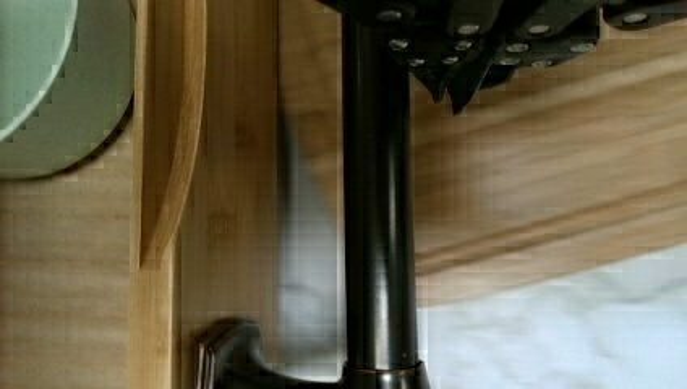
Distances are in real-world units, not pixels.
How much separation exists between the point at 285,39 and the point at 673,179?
18.5 centimetres

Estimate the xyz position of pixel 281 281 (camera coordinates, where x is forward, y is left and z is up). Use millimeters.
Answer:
(245, 34, -45)

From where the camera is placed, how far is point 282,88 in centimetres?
24.3

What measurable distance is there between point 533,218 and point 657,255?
5.7cm

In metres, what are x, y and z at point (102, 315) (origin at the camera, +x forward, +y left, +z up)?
(0.226, 0.112, -0.057)

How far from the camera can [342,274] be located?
24.1 cm

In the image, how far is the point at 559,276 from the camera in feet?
0.712

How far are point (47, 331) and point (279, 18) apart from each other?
181 mm

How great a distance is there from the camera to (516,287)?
221mm

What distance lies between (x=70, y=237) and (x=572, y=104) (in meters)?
0.233

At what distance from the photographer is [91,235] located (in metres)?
0.228

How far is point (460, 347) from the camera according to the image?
0.744ft

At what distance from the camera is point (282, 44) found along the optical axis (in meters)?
0.243

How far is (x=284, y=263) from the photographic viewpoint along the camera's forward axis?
0.804 ft
